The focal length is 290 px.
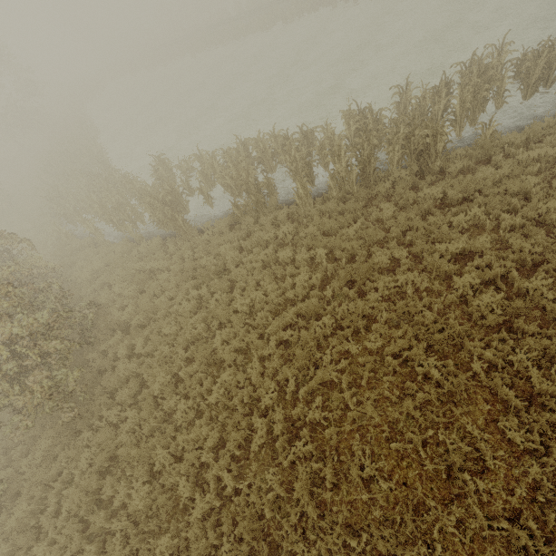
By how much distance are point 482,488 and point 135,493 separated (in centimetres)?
722

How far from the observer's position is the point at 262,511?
6.00 meters

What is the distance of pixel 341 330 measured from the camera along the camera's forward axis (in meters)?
7.83

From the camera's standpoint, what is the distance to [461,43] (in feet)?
50.6

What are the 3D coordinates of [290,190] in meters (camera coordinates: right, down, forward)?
(0.54, -3.73, 12.44)

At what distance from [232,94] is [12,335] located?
22.7 m

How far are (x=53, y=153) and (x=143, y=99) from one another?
39.2 feet

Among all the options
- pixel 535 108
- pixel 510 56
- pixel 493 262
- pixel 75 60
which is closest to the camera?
pixel 493 262

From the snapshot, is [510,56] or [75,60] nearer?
[510,56]

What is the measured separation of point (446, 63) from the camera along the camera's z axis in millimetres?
14820

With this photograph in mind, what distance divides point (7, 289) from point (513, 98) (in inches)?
698

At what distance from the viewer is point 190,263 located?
1092 centimetres

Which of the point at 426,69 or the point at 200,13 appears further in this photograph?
the point at 200,13

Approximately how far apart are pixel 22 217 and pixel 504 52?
2905 cm

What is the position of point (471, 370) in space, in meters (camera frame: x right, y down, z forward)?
(4.17, 2.00, 6.28)

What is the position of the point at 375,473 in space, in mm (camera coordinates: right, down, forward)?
(1873, 3731, 5559)

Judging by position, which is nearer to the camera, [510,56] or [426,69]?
[510,56]

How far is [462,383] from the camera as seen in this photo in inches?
232

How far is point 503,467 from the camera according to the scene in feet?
17.2

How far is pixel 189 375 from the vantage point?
335 inches

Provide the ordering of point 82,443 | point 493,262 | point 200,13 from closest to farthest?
point 493,262
point 82,443
point 200,13

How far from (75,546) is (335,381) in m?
7.09

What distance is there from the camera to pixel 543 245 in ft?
23.6
